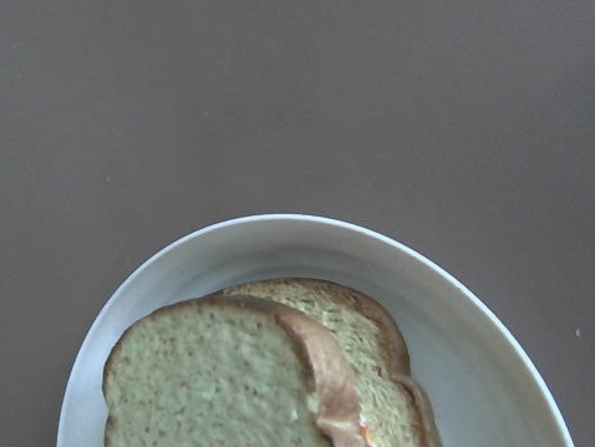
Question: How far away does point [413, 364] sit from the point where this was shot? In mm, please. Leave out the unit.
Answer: 210

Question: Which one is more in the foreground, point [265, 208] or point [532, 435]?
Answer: point [532, 435]

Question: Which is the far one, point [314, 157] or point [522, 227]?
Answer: point [314, 157]

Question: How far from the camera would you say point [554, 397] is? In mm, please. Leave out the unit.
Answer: 200

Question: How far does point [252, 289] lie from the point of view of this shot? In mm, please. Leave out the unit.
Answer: 221

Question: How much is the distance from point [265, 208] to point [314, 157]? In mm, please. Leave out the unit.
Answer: 30

